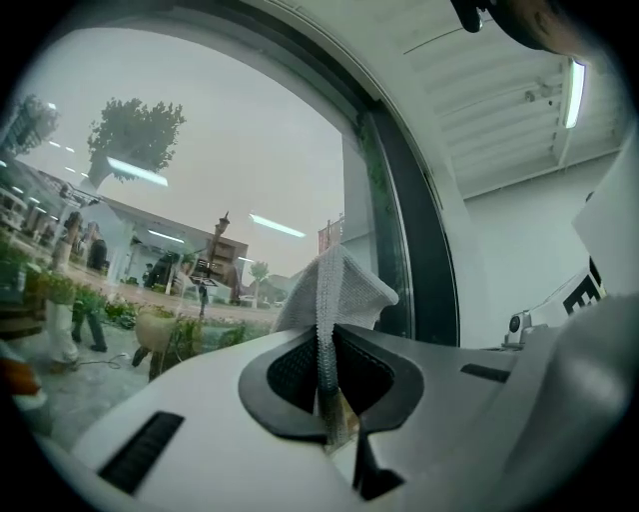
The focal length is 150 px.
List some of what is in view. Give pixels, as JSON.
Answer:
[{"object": "pale grey knitted cloth", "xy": [338, 289]}]

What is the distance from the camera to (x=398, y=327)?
1.363 ft
